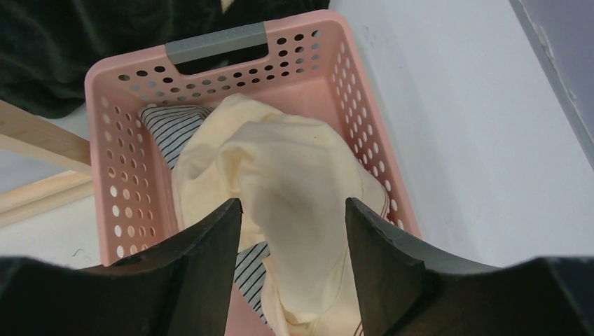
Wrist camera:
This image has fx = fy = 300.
If this image were shown on a transparent display and viewed from its front, is the beige underwear seen at (280,168) to the right or left of the striped underwear seen at (175,126)?
=> Right
To line the striped underwear seen at (175,126) up horizontally with the beige underwear seen at (280,168) in the image, which way should it slide, left or right?
=> Right
